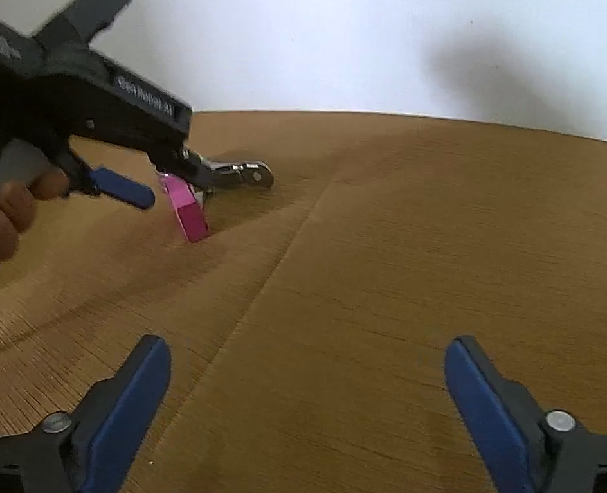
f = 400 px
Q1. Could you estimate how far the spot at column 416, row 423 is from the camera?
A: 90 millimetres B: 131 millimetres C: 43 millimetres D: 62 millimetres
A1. B

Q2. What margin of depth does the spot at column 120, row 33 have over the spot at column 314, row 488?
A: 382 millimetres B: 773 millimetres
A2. A

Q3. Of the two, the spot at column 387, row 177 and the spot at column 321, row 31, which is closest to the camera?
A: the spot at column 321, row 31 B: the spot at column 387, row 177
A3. B

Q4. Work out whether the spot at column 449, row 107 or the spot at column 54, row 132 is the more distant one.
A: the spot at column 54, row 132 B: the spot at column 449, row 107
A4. B

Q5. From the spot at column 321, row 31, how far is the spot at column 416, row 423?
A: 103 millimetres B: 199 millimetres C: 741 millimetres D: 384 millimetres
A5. D

